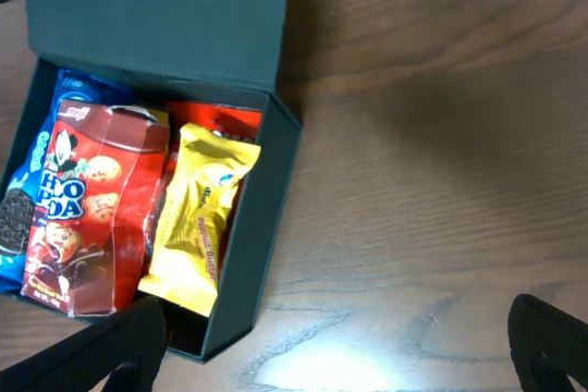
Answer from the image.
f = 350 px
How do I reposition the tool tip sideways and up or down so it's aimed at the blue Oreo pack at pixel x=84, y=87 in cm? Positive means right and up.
-18.5, 3.5
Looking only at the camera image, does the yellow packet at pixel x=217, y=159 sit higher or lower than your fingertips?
higher
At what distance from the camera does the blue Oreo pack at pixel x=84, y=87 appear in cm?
26.1
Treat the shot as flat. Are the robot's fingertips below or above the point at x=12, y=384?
above
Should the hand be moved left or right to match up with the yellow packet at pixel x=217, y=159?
left
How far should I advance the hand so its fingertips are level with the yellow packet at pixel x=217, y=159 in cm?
14.8
